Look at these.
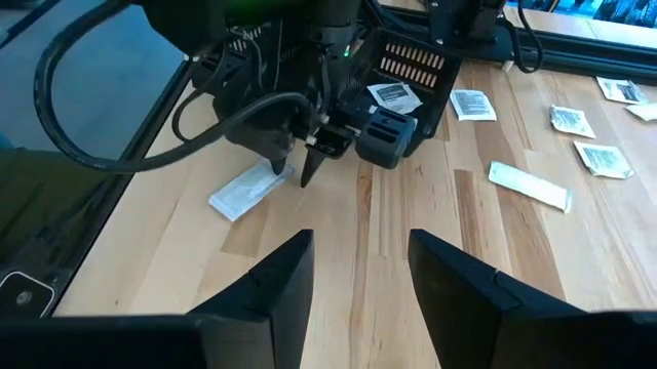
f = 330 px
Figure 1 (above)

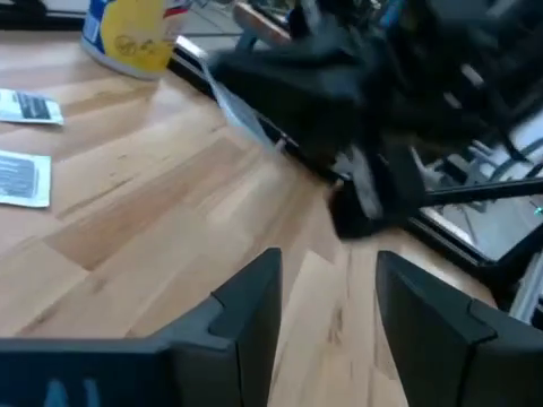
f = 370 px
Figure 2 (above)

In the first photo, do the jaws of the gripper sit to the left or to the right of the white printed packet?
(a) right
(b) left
(b)

